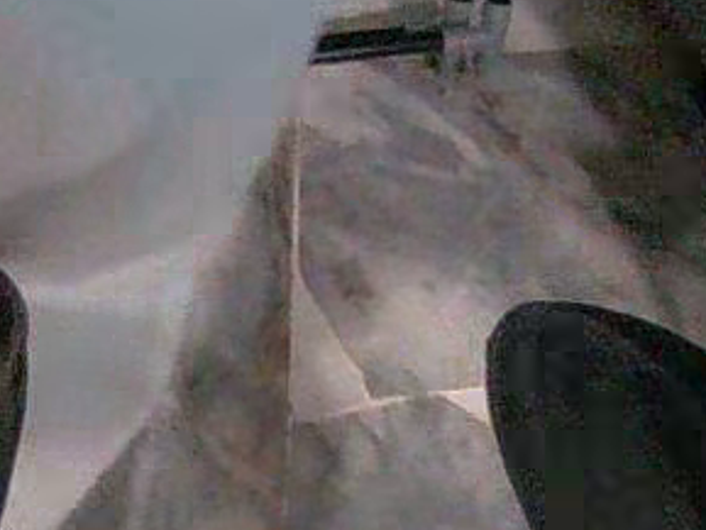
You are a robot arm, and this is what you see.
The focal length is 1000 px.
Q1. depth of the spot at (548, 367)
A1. 9.4 cm

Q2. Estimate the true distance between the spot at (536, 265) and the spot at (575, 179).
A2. 8.9 cm

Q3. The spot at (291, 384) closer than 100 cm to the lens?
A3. Yes

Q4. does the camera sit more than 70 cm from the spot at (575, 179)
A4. Yes

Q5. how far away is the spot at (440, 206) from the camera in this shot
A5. 81.6 cm

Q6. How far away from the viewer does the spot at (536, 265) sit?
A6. 81.5 cm

